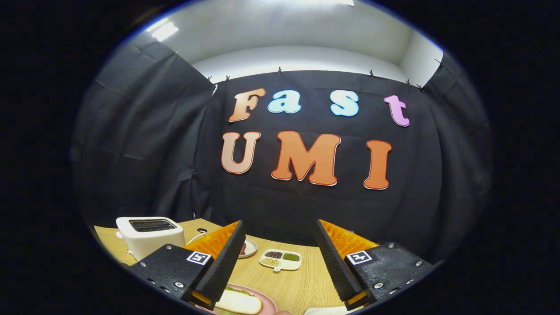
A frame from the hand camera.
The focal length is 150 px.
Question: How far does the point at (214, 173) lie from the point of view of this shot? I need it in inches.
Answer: 40.8

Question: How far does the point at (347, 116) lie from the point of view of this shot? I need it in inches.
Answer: 32.3

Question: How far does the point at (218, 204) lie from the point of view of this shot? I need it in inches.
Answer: 38.6

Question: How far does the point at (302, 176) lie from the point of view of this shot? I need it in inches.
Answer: 31.7

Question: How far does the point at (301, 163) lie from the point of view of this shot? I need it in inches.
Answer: 32.6

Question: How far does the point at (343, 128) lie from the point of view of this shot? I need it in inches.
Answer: 31.9

